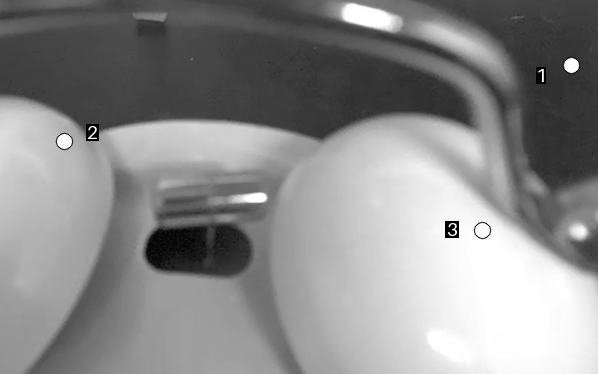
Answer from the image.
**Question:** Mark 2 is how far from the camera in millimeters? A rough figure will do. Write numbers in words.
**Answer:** sixty-three millimetres

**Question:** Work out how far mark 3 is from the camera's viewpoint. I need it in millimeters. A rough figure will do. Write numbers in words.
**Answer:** sixty-four millimetres

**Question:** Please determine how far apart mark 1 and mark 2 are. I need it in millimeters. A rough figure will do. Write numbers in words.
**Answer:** one hundred ninety-eight millimetres

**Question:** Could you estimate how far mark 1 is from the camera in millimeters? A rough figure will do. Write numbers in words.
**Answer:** two hundred fourteen millimetres

